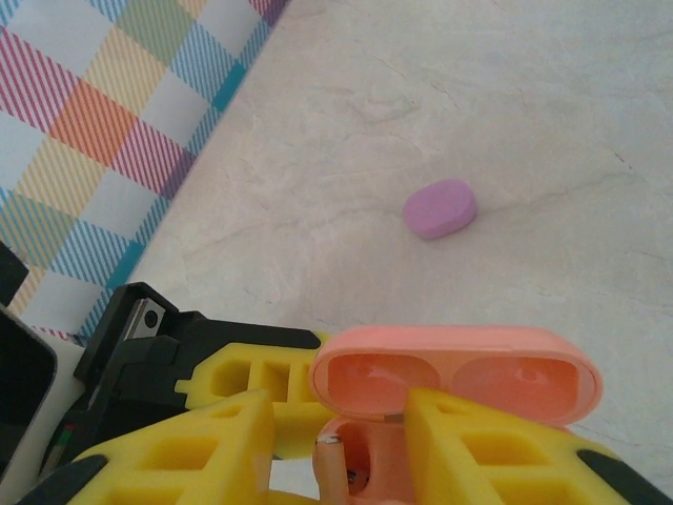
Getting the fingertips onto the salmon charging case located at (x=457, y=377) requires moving 25mm right, 11mm up and 1mm back.
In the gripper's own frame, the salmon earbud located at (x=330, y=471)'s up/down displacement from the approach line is 6mm down.
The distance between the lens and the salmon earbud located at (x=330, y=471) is 85mm.
